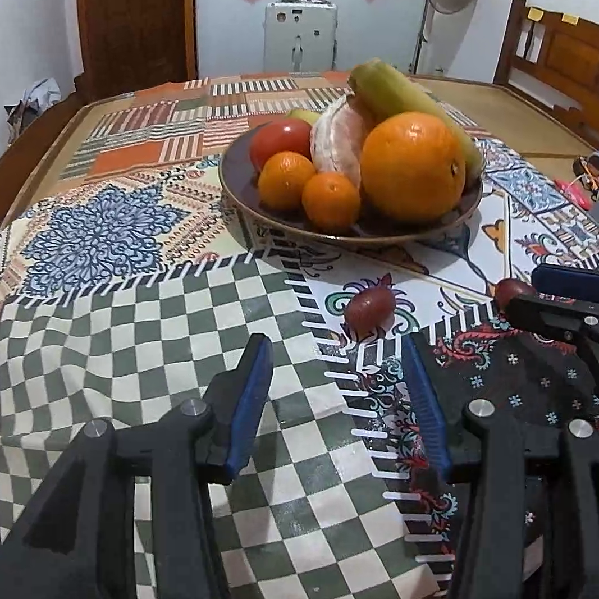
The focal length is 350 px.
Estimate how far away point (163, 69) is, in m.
2.05
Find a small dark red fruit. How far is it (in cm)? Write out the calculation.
Pixel: (371, 306)
Endpoints: (358, 293), (382, 324)
Apparent size = sqrt((382 - 358)^2 + (324 - 293)^2) = 39 px
Actual size ≈ 1.8 cm
Distance from the camera = focal length * actual size / apparent size = 350 * 1.8 / 39 = 16.2 cm
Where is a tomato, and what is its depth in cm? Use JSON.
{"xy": [289, 134], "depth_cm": 21.7}
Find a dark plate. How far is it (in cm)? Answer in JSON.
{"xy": [377, 225], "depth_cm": 20.6}
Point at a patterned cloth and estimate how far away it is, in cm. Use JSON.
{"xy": [131, 286], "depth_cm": 17.5}
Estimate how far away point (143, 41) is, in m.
1.85
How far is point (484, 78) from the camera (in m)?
1.62
